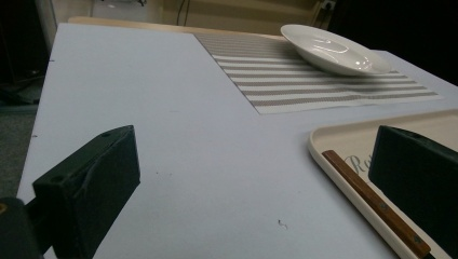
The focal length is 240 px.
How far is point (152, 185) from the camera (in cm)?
16.7
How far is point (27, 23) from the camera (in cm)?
109.1
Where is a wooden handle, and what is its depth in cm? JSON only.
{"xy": [401, 229], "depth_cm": 16.3}
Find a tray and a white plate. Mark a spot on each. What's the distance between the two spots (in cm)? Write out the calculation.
Tray: pixel (349, 138), depth ~ 26.3 cm
White plate: pixel (333, 53), depth ~ 49.9 cm
Offset across the image ~ 19.4 cm
Depth offset = 49.9 - 26.3 = 23.6 cm
Total distance = sqrt(offset across the image**2 + depth offset**2) = sqrt(19.4**2 + 23.6**2) = 30.6 cm
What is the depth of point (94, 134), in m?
0.19
